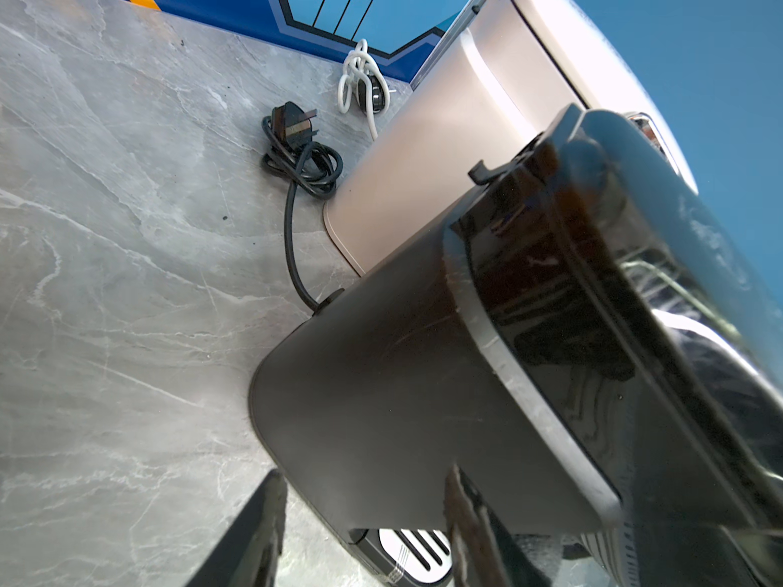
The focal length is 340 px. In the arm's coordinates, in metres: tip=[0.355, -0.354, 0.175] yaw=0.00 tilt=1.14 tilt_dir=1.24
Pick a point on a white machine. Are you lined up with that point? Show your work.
White machine: pixel (533, 59)
Spot straight below the gripper: (219, 504)
Offset right in the image ≈ 0.076 m
Offset up in the image ≈ 0.209 m
Image right, in the arm's axes = (cos(yaw), sin(yaw)) = (cos(0.00), sin(0.00)) = (1.000, 0.000)
Image up, in the arm's axes = (-sin(yaw), cos(yaw)) = (0.000, 1.000)
Move = offset right × image right + offset up × image up = 0.076 × (1.000, 0.000) + 0.209 × (0.000, 1.000) = (0.076, 0.209) m
New position = tip + move = (0.355, -0.354) + (0.076, 0.209) = (0.431, -0.145) m
Distance to move = √(0.076² + 0.209²) = 0.222 m
Lined up (within 0.02 m)? 0.222 ≥ 0.02, so no
